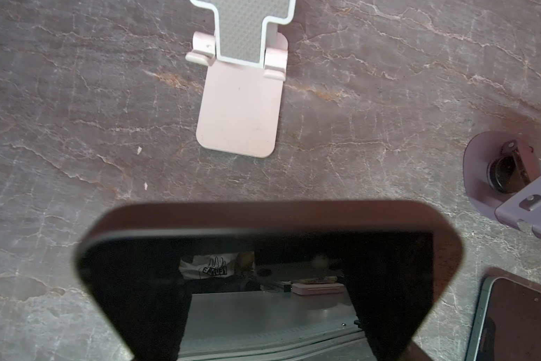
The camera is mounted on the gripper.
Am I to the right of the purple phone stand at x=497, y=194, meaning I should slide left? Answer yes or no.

No.

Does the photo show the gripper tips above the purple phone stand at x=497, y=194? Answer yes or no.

No.

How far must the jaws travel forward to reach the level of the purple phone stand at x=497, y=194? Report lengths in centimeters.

14.0 cm forward.

